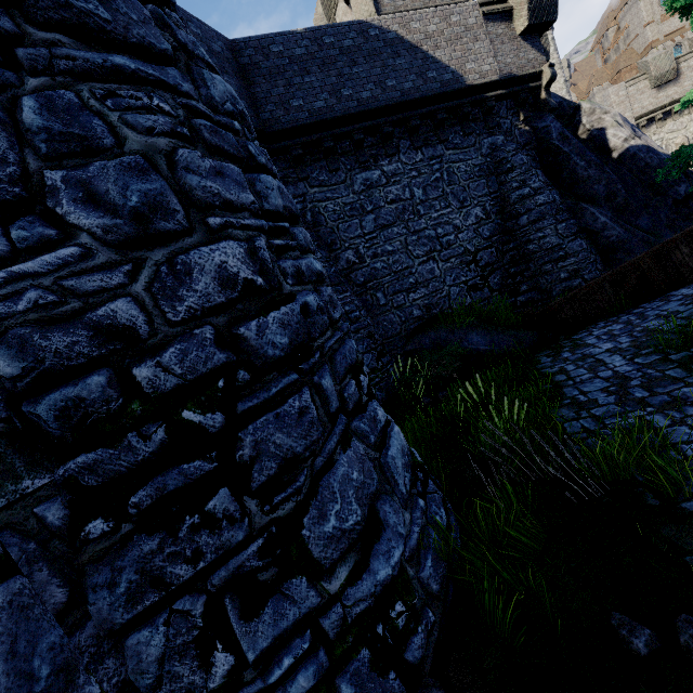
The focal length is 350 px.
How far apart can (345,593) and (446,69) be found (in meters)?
14.0

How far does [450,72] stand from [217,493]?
45.3 ft

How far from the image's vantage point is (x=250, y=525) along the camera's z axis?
2238 mm

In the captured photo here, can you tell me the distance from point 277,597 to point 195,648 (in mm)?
519

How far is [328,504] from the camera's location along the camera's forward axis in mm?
2547

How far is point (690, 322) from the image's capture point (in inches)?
255

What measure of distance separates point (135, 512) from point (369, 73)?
41.1 feet

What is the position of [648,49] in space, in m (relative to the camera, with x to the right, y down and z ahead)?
(48.06, -47.37, 55.22)

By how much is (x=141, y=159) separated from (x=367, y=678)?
3.68 metres

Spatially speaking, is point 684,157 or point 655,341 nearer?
point 655,341

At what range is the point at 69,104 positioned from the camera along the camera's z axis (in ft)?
7.18

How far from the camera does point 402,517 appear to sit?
3.20 metres

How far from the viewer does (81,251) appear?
1.94m

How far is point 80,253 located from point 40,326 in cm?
45

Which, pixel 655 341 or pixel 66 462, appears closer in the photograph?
pixel 66 462

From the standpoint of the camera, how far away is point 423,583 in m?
2.95

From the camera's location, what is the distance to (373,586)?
2.52 m

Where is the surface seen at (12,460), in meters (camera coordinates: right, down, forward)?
(-1.64, 0.56, 1.71)

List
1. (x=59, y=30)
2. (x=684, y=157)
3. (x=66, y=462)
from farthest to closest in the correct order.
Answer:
1. (x=684, y=157)
2. (x=59, y=30)
3. (x=66, y=462)

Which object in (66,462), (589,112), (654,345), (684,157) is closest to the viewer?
(66,462)

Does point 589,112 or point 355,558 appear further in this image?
point 589,112

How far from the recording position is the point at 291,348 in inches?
103

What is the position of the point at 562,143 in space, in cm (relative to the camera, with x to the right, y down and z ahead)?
(753, -707, 1207)
